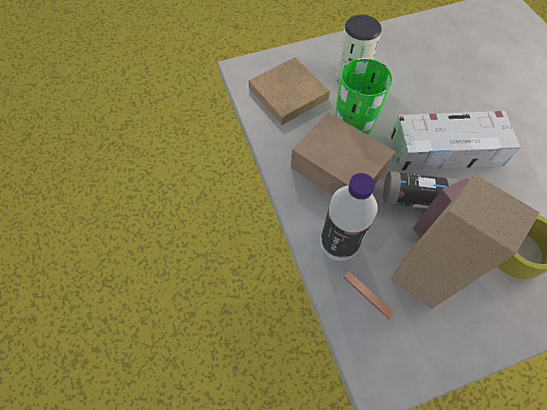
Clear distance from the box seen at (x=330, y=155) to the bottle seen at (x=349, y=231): 3.5 centimeters
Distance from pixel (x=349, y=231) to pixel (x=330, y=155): 17.2 centimeters
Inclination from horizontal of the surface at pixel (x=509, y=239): 0°
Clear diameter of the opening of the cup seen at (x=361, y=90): 8.0 centimeters
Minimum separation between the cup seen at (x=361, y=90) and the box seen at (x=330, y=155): 0.7 centimeters
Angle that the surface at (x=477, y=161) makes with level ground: 90°
